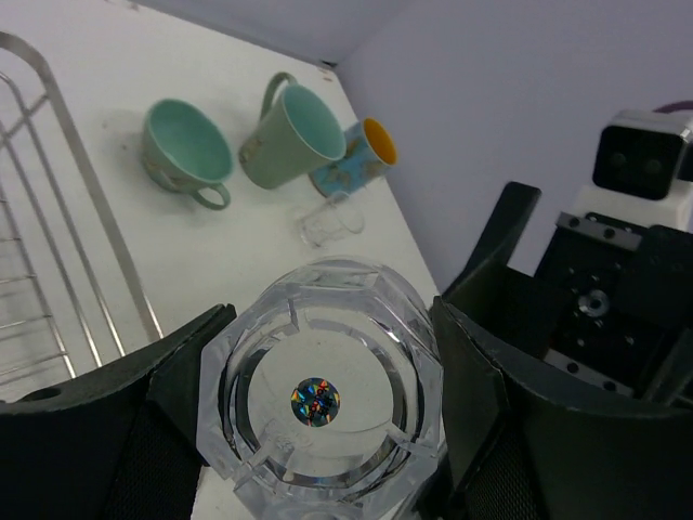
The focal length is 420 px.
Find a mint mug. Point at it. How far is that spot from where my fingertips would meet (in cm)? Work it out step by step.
Where the fingertips would meet: pixel (329, 333), depth ≈ 14.8 cm
Mint mug: pixel (297, 138), depth ≈ 47.9 cm
Ahead = object depth - fingertip depth = 47.9 - 14.8 = 33.1 cm
Right of the fingertips ≈ -5.6 cm
Down from the fingertips ≈ -16.7 cm
Straight-line distance = √(ahead² + right² + down²) = √(33.1² + (-5.6)² + (-16.7)²) = 37.5 cm
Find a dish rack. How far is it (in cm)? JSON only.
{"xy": [51, 268], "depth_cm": 32.7}
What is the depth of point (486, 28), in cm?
77.1
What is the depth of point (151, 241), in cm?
40.2
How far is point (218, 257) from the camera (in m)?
0.456
